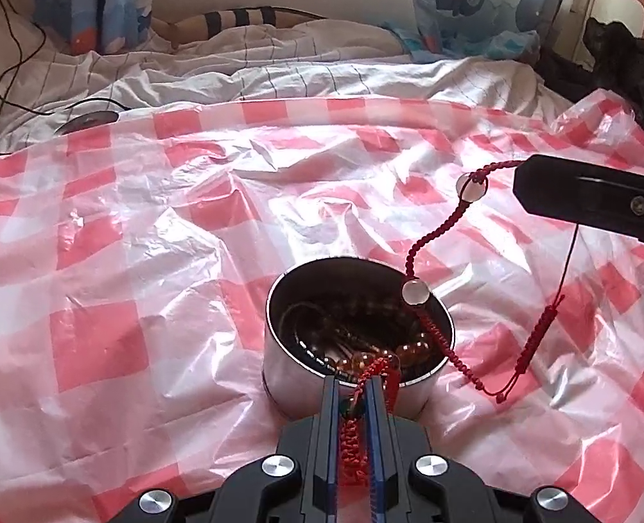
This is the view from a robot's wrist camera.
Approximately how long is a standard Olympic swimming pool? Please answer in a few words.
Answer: 50 metres
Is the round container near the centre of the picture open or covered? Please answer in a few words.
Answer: Open at the top
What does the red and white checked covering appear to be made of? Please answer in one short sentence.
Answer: It appears to be made of thin, glossy plastic.
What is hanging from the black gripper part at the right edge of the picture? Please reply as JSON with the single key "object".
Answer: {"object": "red braided cord with pale round beads"}
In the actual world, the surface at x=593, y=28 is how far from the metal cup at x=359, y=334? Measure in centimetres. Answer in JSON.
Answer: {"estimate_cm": 117.3}
